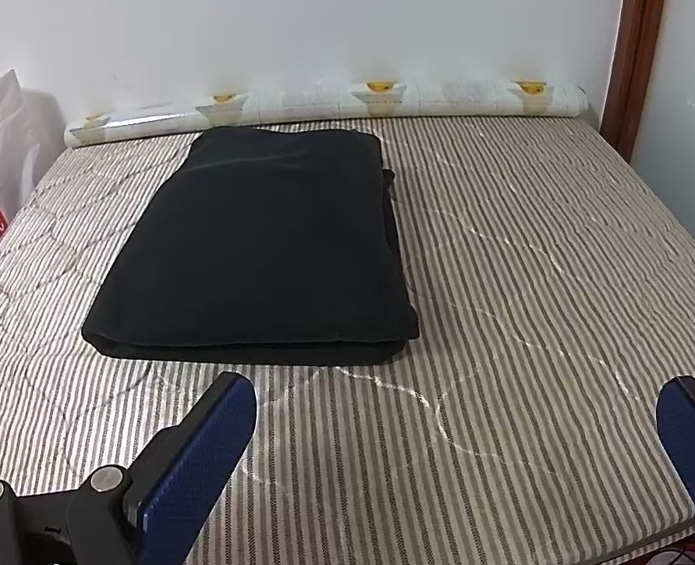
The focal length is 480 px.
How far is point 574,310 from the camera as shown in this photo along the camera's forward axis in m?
0.40

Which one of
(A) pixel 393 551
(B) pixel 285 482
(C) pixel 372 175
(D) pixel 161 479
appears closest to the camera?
(D) pixel 161 479

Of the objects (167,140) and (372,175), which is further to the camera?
(167,140)

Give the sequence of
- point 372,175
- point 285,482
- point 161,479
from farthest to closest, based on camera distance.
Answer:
point 372,175 → point 285,482 → point 161,479

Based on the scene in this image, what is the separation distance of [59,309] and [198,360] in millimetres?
198

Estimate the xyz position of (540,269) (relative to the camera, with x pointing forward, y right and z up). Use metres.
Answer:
(0.442, 0.186, 0.011)

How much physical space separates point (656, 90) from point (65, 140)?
99.5cm

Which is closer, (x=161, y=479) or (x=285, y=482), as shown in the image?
(x=161, y=479)

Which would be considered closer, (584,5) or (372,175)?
(372,175)

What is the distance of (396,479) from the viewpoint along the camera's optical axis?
0.31 metres

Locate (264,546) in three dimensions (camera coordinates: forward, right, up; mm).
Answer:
(279, -62, -171)

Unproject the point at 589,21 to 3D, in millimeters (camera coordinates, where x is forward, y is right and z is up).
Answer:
(625, 377, 424)

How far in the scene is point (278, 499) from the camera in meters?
0.30

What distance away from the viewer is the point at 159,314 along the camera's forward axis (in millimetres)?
362

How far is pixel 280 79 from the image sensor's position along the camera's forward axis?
70.5cm

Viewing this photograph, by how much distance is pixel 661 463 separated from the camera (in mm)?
282

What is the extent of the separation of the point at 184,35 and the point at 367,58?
0.30 m

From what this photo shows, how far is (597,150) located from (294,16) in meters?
0.50

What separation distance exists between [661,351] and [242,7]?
70.0 centimetres

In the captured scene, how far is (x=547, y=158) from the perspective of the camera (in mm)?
599

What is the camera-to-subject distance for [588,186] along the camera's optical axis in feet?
1.78

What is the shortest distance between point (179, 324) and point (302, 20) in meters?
0.51

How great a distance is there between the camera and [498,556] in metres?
0.26
